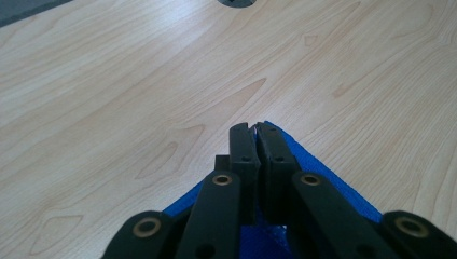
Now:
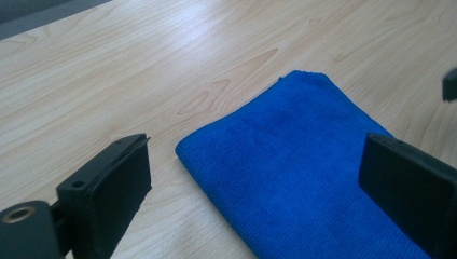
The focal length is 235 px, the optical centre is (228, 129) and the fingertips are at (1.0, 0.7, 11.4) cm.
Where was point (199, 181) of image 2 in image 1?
out of view
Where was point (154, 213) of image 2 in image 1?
out of view
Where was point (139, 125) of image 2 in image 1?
[85, 197]
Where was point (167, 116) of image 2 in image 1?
[122, 181]
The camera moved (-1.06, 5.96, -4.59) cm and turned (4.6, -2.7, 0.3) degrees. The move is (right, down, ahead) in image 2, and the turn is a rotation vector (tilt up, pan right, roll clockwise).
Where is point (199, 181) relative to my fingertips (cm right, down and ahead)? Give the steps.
Same point in image 1: out of view, so can't triangulate
Depth ≈ 16.4 cm
Right of the camera = (x - centre x) * depth / focal length = (199 - 228) * 16.4 / 235 = -2.0 cm
Down from the camera = (y - centre y) * depth / focal length = (181 - 129) * 16.4 / 235 = 3.6 cm
From the fingertips = (right, down, depth) - fingertips = (-2.0, 3.6, 16.4) - (1.0, 0.7, 11.4) = (-3.0, 2.9, 5.0) cm
Is that point where the fingertips would close? no
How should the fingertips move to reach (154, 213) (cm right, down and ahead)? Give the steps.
Same point in image 1: out of view, so can't triangulate
Depth ≈ 16.1 cm
Right of the camera = (x - centre x) * depth / focal length = (154 - 228) * 16.1 / 235 = -5.1 cm
Down from the camera = (y - centre y) * depth / focal length = (213 - 129) * 16.1 / 235 = 5.8 cm
From the fingertips = (right, down, depth) - fingertips = (-5.1, 5.8, 16.1) - (1.0, 0.7, 11.4) = (-6.1, 5.1, 4.7) cm
Is that point where the fingertips would close? no
